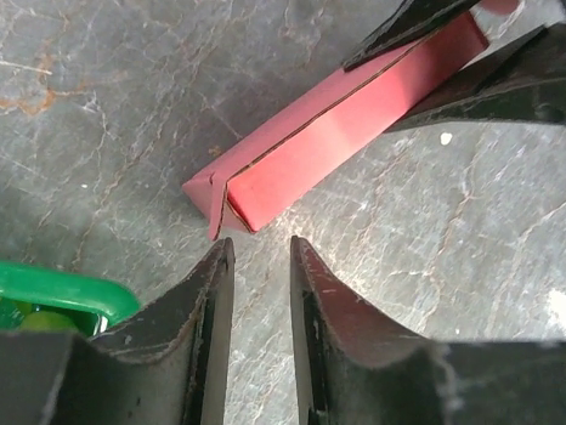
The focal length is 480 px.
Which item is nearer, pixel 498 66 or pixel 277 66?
pixel 498 66

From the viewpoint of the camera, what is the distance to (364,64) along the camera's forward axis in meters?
0.18

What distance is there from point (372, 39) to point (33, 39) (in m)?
0.16

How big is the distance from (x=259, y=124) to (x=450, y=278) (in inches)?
5.44

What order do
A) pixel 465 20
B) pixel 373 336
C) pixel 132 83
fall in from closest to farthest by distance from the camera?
pixel 373 336 → pixel 465 20 → pixel 132 83

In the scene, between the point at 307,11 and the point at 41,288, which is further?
the point at 307,11

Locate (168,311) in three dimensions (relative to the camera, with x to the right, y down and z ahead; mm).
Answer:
(-22, 19, 90)

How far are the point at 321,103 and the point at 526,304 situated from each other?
0.19 m

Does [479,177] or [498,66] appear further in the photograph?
[479,177]

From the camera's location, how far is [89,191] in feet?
0.74

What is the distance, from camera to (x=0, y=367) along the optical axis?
0.04 metres

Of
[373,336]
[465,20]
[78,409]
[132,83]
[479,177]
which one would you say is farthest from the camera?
[479,177]

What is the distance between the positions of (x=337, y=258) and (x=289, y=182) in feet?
0.33

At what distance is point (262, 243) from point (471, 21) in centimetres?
13.9

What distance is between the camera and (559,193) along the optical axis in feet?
0.97

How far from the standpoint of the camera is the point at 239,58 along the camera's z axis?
0.810 ft

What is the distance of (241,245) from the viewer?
24.4cm

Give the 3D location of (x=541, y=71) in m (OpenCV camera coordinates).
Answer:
(0.077, -0.042, 0.141)

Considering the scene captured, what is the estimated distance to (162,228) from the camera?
0.23 meters

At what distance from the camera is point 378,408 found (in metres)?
0.05

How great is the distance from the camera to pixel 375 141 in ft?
0.87

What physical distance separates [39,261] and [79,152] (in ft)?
0.18

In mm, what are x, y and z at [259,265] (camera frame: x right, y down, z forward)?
(-12, 27, 246)
